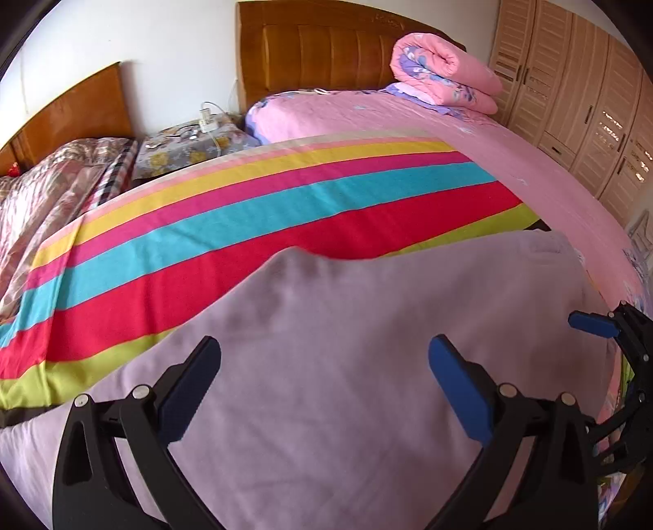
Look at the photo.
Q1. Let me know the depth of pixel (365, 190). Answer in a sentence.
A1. Looking through the camera, pixel (365, 190) is about 28.8 cm away.

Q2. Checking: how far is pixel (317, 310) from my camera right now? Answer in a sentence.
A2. From the lens, pixel (317, 310) is about 17.1 cm away.

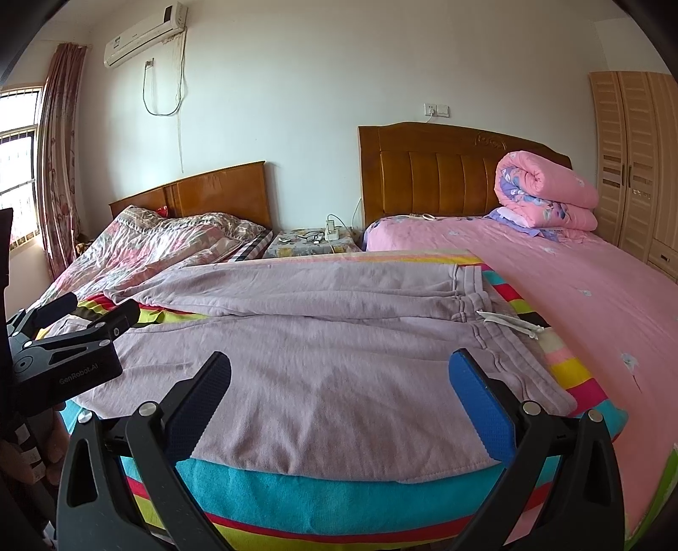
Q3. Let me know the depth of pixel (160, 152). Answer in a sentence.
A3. Looking through the camera, pixel (160, 152) is about 140.7 cm away.

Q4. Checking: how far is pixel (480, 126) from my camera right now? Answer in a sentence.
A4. From the lens, pixel (480, 126) is about 146.5 cm away.

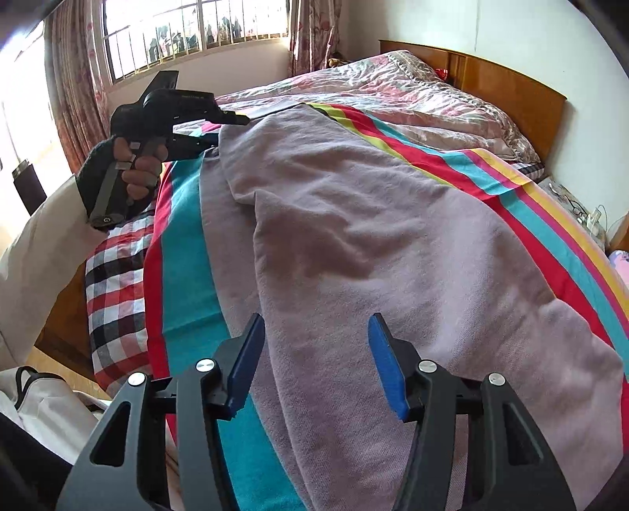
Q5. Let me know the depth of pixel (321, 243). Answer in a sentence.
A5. Looking through the camera, pixel (321, 243) is about 17.8 cm away.

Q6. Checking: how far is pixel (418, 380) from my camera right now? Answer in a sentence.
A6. From the lens, pixel (418, 380) is about 7.0 cm away.

